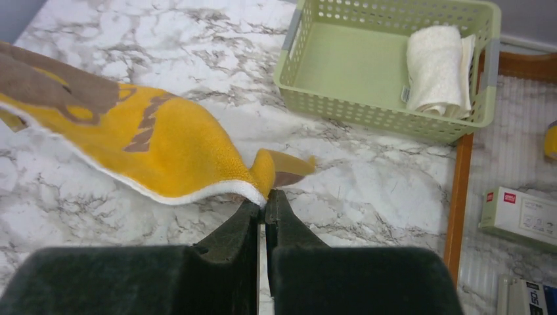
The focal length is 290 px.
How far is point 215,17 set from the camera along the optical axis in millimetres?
570

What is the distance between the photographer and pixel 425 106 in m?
0.394

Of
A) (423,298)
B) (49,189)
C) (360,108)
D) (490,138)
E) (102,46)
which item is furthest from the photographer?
(102,46)

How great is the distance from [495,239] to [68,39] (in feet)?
2.799

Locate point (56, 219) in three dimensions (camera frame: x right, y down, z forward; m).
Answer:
(-0.375, 0.100, 0.470)

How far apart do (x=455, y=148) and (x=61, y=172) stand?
660 mm

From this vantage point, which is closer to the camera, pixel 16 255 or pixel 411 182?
pixel 411 182

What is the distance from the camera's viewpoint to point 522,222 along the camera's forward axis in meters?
0.348

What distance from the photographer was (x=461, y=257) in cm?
38.6

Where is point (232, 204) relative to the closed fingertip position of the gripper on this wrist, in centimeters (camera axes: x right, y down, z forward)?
(-6.9, 5.2, 29.8)

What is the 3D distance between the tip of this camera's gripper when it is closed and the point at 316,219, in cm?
29.1

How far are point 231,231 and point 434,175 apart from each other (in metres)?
0.418

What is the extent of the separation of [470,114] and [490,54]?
0.087 metres

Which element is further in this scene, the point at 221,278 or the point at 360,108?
the point at 360,108

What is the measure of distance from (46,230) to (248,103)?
0.398 metres

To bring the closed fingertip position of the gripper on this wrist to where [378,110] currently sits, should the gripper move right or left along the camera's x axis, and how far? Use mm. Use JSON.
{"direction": "right", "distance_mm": 142}

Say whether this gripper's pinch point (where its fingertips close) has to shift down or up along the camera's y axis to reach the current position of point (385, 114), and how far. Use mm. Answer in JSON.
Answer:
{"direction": "up", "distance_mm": 82}

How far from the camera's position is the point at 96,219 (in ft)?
1.517

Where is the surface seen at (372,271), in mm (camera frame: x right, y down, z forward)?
(10, 13, 32)

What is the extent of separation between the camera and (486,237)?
1.279 feet

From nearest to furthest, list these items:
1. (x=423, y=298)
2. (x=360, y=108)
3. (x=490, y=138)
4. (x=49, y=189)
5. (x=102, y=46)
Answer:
(x=423, y=298) < (x=360, y=108) < (x=490, y=138) < (x=49, y=189) < (x=102, y=46)

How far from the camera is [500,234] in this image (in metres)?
0.372

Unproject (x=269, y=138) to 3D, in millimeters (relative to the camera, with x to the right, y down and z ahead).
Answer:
(-18, -35, 474)

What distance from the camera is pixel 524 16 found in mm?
458

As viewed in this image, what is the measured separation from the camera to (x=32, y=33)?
0.611 meters

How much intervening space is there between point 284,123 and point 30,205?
0.458 meters
